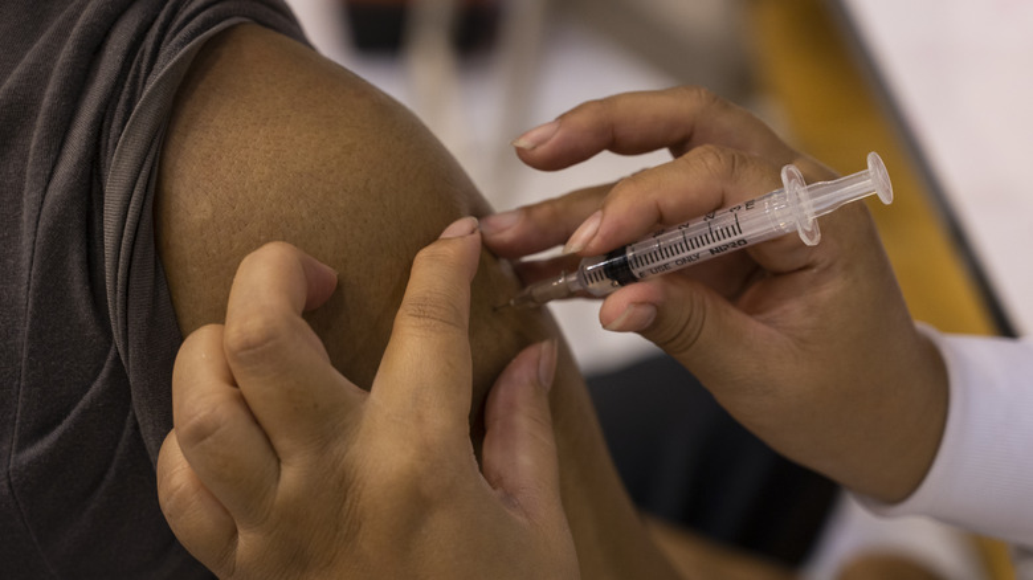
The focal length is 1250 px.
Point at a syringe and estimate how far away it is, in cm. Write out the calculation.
Position in the image: (715, 235)
Edges: (509, 303), (887, 174)
Size in pixels = sqrt((887 - 509)**2 + (303 - 174)**2) = 399 px
Physical size ~ 10.0 cm
Depth = focal length * physical size / size in pixels = 1250 * 10.0 / 399 = 31.3 cm
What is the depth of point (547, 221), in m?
0.339
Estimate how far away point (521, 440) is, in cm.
29.9
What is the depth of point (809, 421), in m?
0.346
